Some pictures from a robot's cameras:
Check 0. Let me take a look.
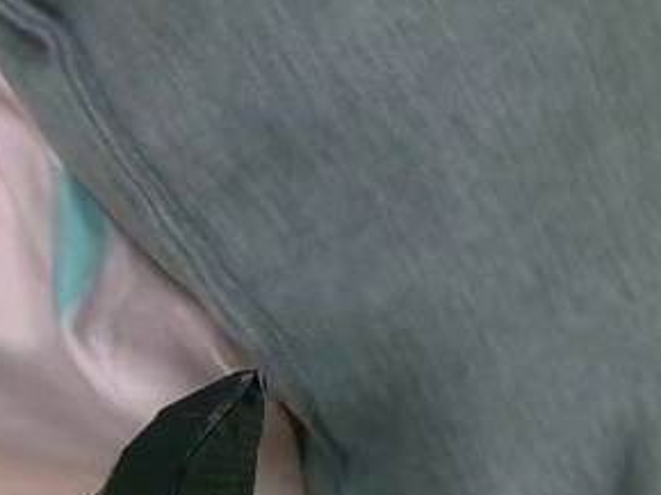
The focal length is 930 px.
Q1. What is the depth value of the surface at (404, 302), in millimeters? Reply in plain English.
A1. Seen from the camera, the surface at (404, 302) lies at a depth of 164 mm.

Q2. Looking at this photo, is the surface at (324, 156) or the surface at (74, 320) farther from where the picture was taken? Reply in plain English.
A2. Of the surface at (324, 156) and the surface at (74, 320), the camera is farther from the surface at (74, 320).

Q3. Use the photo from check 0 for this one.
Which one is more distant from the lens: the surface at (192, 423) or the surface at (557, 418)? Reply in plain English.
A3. From the camera's viewpoint, the farther of the surface at (192, 423) and the surface at (557, 418) is the surface at (557, 418).

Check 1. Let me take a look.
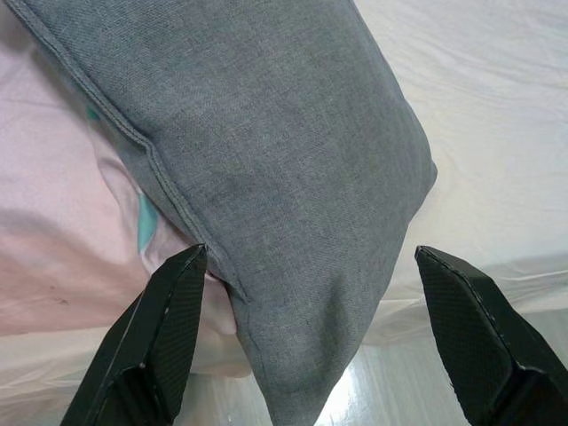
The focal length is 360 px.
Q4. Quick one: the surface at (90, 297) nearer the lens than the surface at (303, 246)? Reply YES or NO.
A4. NO

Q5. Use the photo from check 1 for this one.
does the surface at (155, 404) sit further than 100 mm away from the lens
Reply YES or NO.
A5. NO

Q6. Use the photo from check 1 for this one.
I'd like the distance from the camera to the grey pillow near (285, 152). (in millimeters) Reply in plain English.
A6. The grey pillow near (285, 152) has a depth from the camera of 173 mm.

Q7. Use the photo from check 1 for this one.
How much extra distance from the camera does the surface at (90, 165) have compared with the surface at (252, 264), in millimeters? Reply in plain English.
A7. Compared with the surface at (252, 264), the surface at (90, 165) is farther from the lens by 43 mm.

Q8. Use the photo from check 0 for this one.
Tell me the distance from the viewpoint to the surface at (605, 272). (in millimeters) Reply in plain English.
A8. The estimated depth of the surface at (605, 272) from the camera is 174 mm.

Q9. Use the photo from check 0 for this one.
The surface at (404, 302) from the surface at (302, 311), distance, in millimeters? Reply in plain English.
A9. The Euclidean distance from the surface at (404, 302) to the surface at (302, 311) measures 19 mm.

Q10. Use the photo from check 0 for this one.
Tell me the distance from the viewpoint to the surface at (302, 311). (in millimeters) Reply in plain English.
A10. The surface at (302, 311) appears at a camera distance of 170 mm.

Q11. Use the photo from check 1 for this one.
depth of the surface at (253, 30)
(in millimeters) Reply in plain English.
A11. From the lens, the surface at (253, 30) is about 171 mm away.

